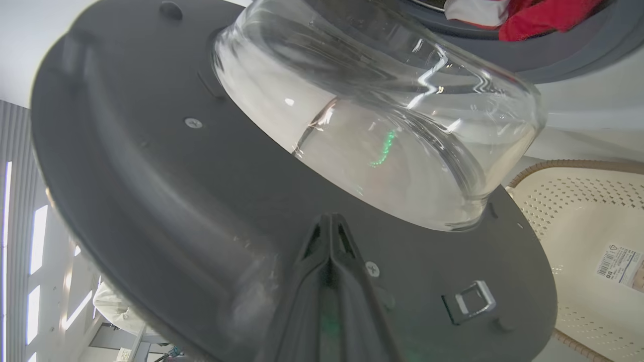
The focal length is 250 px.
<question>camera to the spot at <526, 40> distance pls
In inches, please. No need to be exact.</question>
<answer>About 11 in from the camera.</answer>
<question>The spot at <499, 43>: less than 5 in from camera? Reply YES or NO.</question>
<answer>NO</answer>
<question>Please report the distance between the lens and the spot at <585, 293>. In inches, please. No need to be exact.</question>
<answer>About 15 in from the camera.</answer>
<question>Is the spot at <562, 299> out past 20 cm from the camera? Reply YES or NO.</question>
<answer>YES</answer>
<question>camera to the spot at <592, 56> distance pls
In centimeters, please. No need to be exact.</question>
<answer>Around 23 cm.</answer>
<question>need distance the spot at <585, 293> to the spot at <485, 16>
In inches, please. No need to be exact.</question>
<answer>~18 in</answer>
